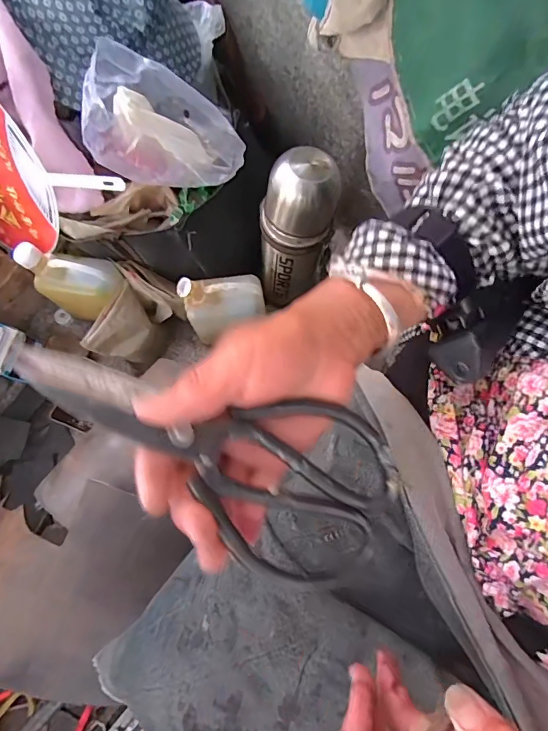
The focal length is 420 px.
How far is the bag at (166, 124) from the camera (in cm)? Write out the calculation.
Edges: (83, 86), (243, 166)
Actual span ≈ 21.1 cm
Span in pixels = √((243 − 83)² + (166 − 86)²) = 179 px
Distance = focal length × actual span / span in pixels = 420 × 21.1 / 179 = 49.5 cm
